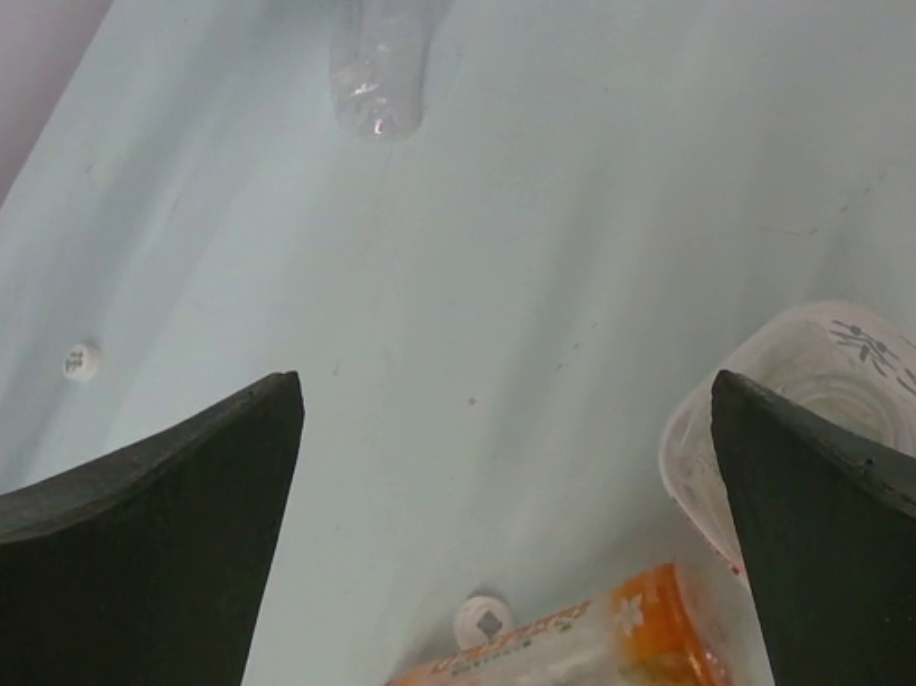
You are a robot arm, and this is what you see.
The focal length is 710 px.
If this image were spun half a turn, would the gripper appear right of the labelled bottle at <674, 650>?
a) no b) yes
b

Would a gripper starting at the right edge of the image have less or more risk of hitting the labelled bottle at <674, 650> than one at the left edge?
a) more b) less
a

